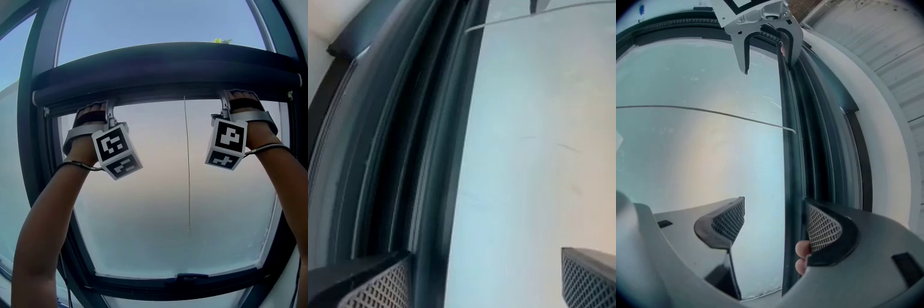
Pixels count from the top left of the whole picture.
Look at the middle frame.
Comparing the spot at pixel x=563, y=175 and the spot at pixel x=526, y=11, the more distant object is the spot at pixel x=526, y=11.
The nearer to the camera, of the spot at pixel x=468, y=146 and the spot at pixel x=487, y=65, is the spot at pixel x=468, y=146.
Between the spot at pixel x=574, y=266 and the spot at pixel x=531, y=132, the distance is 0.119 meters.
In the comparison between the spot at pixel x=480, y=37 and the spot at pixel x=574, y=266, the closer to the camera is the spot at pixel x=574, y=266.
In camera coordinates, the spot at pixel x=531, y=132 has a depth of 0.158 meters.
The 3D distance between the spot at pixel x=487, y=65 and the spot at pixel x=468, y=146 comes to 0.114 meters.
